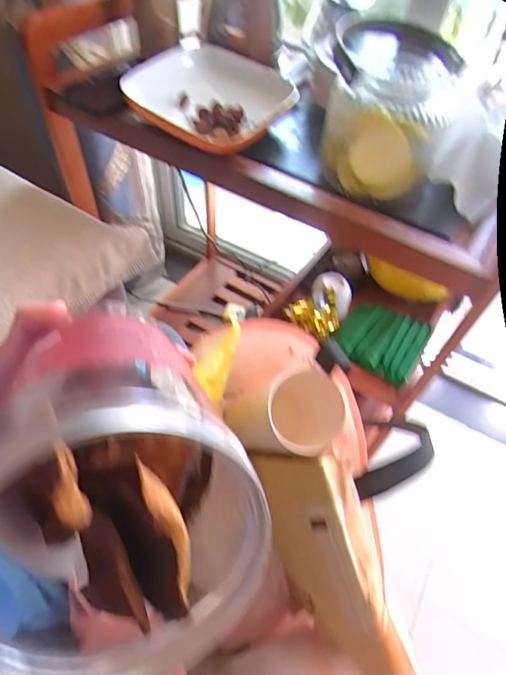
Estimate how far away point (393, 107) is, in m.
0.397
